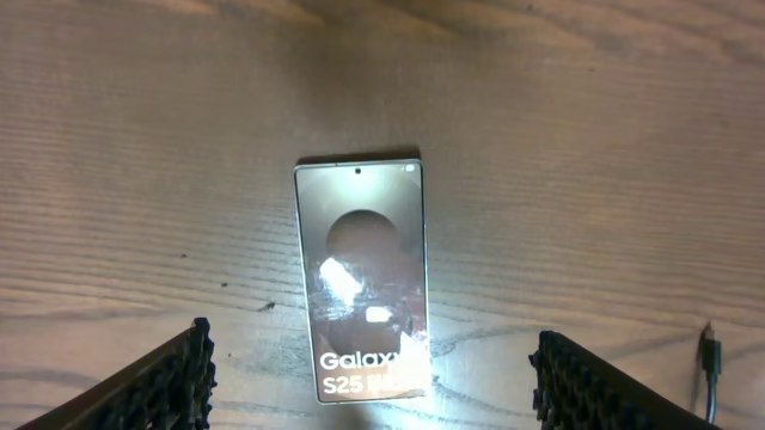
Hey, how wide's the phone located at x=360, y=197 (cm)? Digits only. 7.6
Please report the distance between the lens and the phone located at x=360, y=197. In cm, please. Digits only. 23.4
